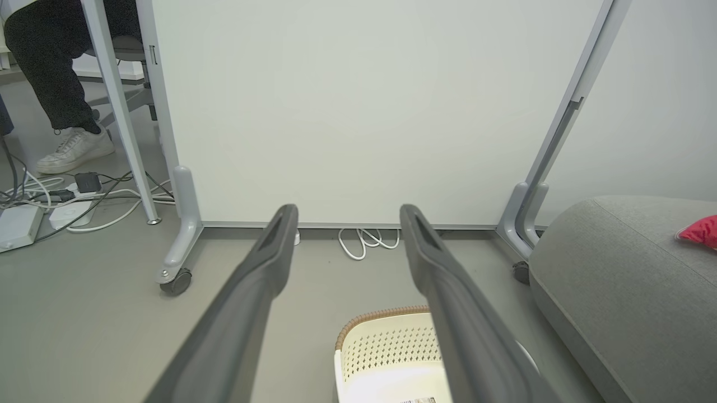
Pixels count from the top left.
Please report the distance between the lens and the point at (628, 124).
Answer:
Close to 0.76 metres.
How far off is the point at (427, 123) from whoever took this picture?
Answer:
Maybe 0.69 metres.
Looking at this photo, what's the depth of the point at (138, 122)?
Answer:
Roughly 1.39 metres from the viewpoint.
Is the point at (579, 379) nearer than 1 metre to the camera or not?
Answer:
Yes
